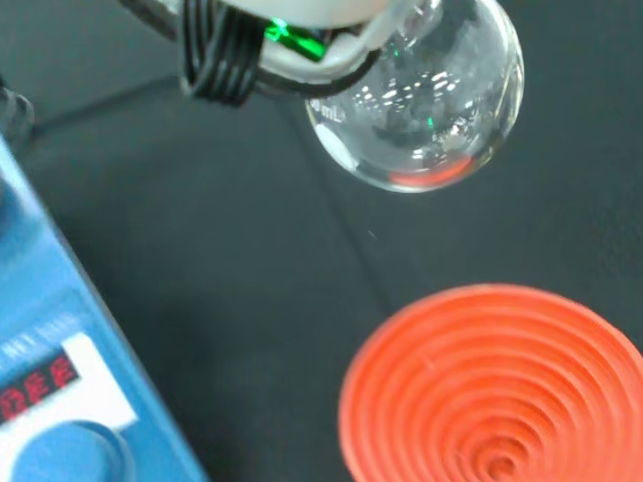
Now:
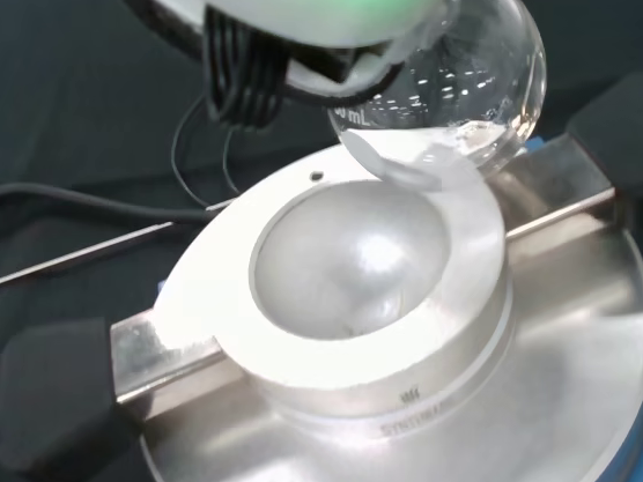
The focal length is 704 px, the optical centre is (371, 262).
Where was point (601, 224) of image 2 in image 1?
out of view
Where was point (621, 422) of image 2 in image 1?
out of view
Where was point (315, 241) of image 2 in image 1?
out of view
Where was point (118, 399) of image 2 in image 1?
out of view
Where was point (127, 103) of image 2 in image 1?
out of view
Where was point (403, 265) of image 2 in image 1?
out of view
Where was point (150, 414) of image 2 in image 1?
out of view
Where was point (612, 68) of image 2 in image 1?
[104, 96]
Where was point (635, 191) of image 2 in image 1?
out of view
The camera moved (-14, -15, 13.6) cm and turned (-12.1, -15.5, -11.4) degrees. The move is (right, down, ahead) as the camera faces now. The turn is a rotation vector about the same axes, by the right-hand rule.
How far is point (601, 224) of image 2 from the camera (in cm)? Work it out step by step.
In image 1: out of view, so can't triangulate
Depth ≈ 18.1 cm
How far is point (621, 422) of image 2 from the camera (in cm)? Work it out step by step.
In image 1: out of view, so can't triangulate
Depth ≈ 16.3 cm
